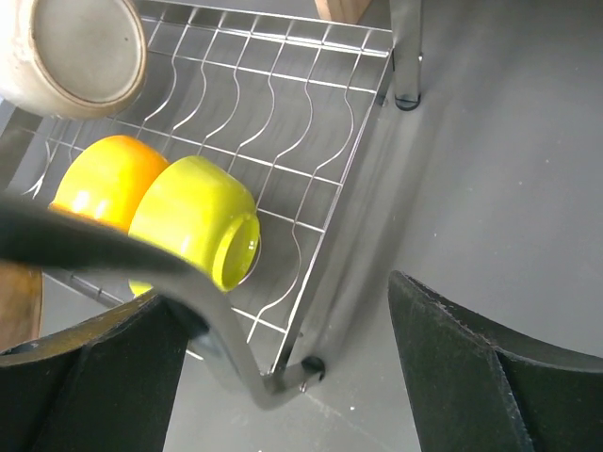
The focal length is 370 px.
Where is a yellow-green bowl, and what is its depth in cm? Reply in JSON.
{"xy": [195, 212], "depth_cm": 23.1}
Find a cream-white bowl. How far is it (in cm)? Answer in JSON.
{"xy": [73, 54], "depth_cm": 31.1}
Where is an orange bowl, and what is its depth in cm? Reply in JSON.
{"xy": [104, 187], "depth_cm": 25.5}
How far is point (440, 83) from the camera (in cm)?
34.3
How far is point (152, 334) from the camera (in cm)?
10.3
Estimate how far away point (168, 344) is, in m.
0.116
